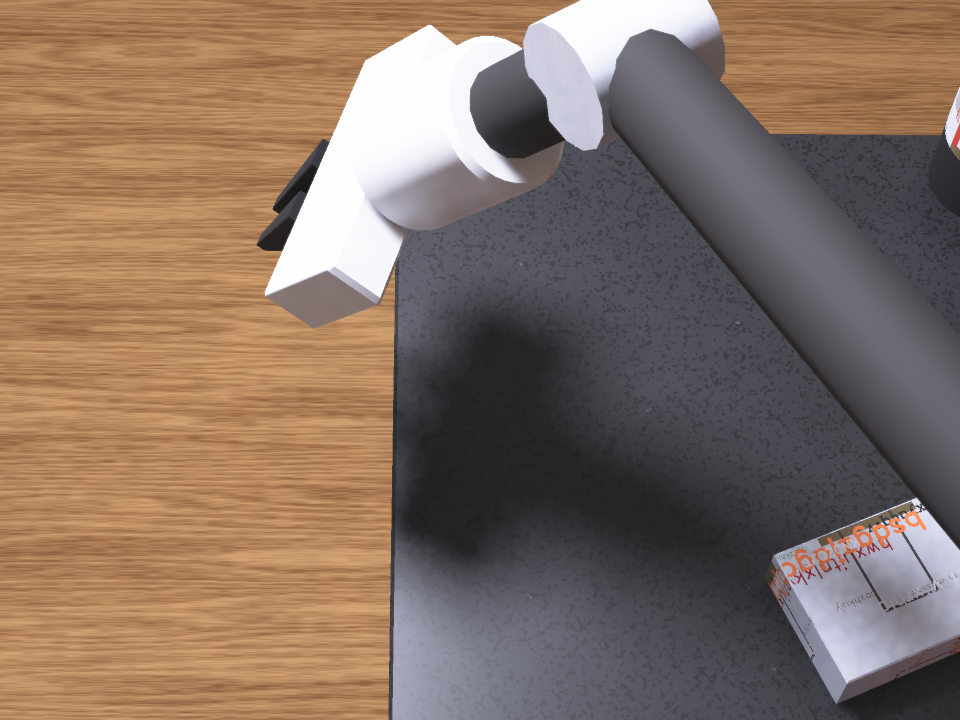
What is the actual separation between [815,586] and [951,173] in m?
0.270

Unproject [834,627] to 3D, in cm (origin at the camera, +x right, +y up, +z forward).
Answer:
(16.7, -12.6, 84.2)

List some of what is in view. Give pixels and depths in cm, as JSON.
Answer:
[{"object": "box", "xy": [872, 598], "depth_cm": 85.0}]

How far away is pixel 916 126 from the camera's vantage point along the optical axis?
2245 millimetres

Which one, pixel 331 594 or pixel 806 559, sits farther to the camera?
pixel 331 594

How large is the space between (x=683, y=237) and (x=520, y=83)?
32.0cm

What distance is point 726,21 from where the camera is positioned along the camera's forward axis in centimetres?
232.9

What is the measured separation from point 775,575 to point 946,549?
83mm

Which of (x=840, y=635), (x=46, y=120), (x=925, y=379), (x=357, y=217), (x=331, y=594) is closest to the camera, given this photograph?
(x=925, y=379)

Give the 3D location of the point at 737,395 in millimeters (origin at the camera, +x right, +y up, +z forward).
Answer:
(135, -19, 940)

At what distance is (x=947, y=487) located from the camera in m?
0.487

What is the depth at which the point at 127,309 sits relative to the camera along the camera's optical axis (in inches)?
81.44

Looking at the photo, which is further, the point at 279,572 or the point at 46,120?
the point at 46,120

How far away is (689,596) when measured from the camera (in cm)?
87.8

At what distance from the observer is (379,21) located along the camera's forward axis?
231.3 cm

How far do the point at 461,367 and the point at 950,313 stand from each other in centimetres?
26.8

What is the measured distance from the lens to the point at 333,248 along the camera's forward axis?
0.753 m

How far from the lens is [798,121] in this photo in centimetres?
224.4
